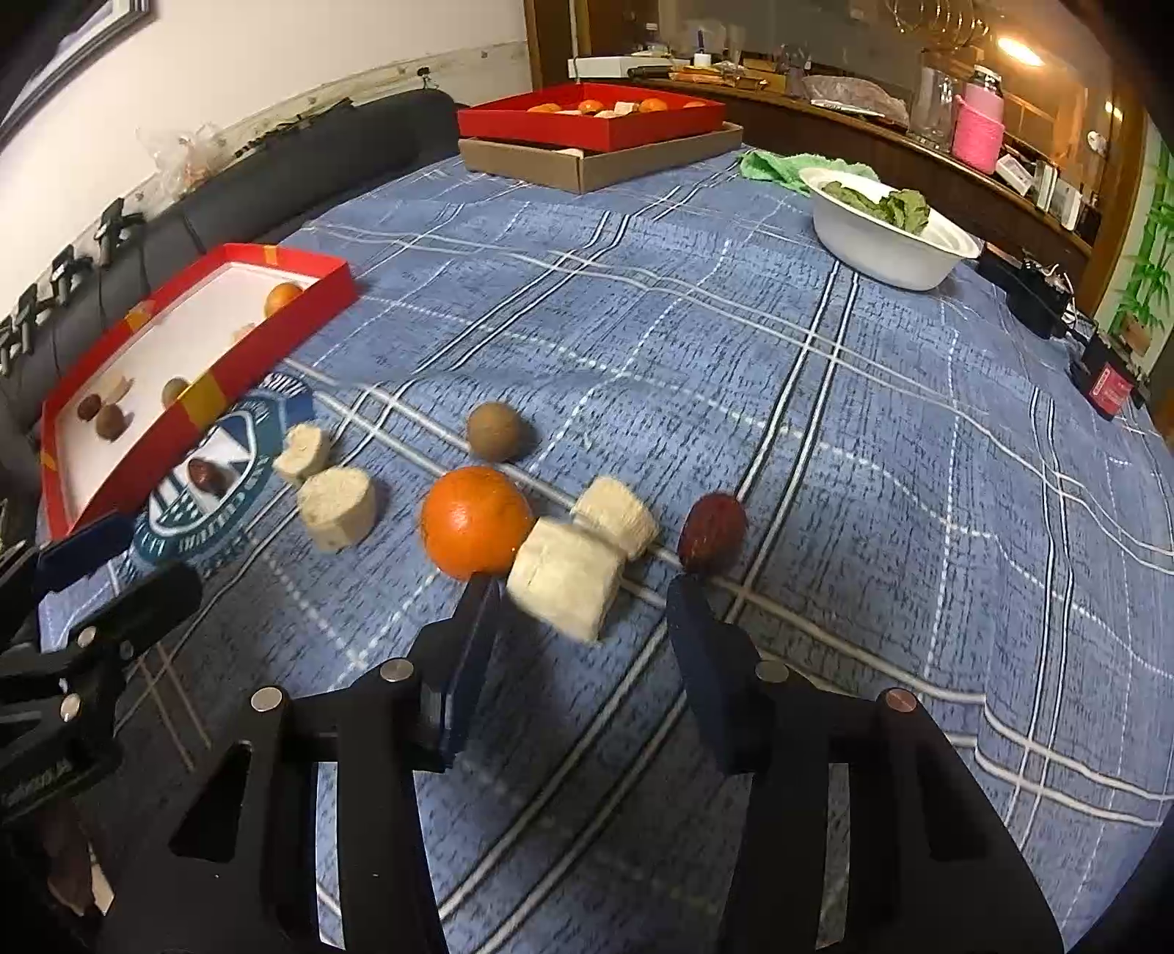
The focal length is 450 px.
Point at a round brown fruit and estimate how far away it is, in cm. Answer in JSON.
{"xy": [495, 428], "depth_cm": 15.3}
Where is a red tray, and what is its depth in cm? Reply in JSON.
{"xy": [503, 117], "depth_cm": 36.7}
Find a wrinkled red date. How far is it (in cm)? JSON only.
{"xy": [715, 525], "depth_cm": 13.0}
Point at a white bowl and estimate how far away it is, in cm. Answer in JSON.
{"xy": [902, 260], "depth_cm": 21.6}
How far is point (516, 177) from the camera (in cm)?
38.7
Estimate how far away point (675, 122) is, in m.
0.36
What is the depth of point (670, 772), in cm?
9.9
